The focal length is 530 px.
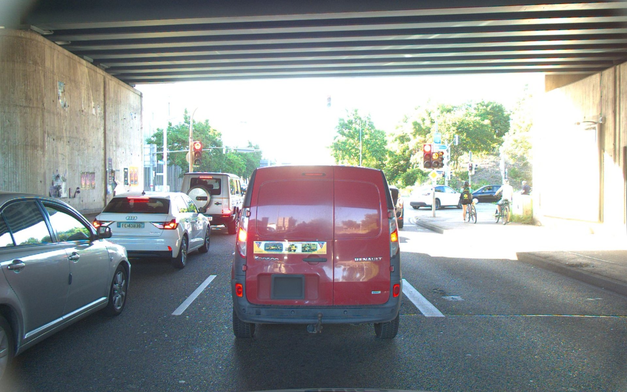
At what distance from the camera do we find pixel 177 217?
393 inches

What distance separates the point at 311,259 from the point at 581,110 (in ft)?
47.7

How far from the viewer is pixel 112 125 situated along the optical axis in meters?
17.0

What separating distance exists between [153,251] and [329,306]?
5563 millimetres

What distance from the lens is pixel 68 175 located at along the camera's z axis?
13724 mm

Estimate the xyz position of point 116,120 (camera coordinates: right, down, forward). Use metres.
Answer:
(-6.66, -2.28, 17.36)

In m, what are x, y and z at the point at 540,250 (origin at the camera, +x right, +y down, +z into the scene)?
(5.21, 1.28, 12.38)

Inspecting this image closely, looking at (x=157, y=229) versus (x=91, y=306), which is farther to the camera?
(x=157, y=229)

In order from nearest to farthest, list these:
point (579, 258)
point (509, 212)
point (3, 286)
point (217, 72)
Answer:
point (3, 286)
point (579, 258)
point (217, 72)
point (509, 212)

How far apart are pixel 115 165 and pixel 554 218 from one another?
590 inches

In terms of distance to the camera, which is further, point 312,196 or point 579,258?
point 579,258

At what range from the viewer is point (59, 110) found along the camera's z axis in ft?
43.6

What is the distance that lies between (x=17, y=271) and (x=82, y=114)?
11720 millimetres

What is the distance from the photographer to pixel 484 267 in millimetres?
10710

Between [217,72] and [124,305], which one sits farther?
[217,72]

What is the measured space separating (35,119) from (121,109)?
5.67 meters

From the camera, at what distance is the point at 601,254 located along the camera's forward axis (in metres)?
11.4

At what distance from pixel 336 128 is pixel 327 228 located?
7184 centimetres

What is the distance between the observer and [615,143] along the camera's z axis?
1475 centimetres

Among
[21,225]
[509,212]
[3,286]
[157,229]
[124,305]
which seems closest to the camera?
[3,286]

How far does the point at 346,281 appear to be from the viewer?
16.5 feet

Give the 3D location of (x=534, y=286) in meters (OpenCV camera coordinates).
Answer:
(3.54, 1.46, 8.65)

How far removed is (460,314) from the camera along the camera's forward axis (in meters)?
6.77
